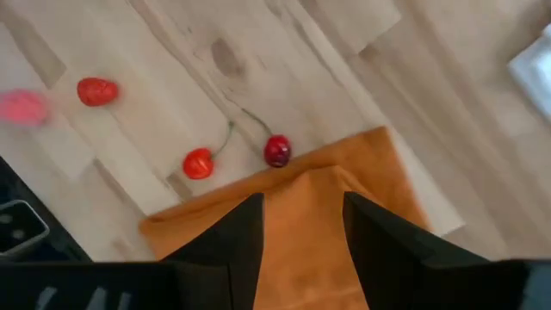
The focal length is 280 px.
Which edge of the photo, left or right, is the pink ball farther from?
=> Right
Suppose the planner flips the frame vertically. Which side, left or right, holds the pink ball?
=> Left
